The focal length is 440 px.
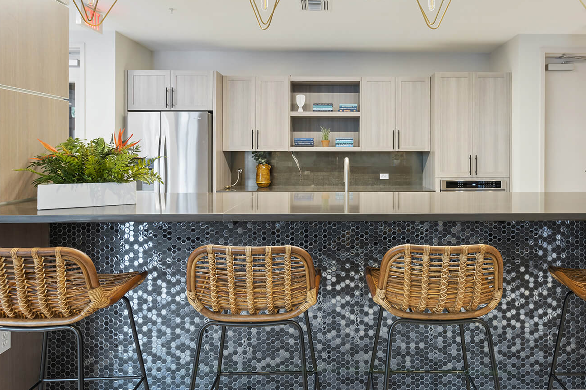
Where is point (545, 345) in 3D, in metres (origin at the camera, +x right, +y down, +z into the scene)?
(1.22, 0.73, 2.04)

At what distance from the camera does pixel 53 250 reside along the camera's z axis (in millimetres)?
1438

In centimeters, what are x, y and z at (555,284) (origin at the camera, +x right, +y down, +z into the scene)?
(127, 43, 201)

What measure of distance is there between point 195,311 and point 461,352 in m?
1.28

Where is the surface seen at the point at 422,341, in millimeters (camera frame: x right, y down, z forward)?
(623, 701, 2077)

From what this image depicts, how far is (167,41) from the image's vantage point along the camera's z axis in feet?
15.3

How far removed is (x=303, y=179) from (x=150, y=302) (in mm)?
3147

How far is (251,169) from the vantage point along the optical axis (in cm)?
513

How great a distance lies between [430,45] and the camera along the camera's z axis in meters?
4.51

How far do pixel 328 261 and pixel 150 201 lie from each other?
2.82 feet

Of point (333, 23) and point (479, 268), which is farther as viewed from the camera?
point (333, 23)

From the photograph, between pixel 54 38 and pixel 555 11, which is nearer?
pixel 54 38

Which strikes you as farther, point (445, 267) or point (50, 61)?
point (50, 61)

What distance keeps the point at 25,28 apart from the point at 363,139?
328cm

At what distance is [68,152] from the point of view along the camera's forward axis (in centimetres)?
193

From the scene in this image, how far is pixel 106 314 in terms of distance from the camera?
2.19 meters

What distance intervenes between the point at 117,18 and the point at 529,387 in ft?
13.6

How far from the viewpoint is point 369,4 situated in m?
3.35

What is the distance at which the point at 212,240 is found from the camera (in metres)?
2.09

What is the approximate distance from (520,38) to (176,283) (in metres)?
3.87

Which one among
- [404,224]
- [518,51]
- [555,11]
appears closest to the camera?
[404,224]

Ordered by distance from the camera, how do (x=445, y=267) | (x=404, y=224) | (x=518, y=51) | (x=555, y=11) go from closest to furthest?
(x=445, y=267), (x=404, y=224), (x=555, y=11), (x=518, y=51)

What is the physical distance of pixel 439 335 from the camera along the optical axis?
2.07 meters
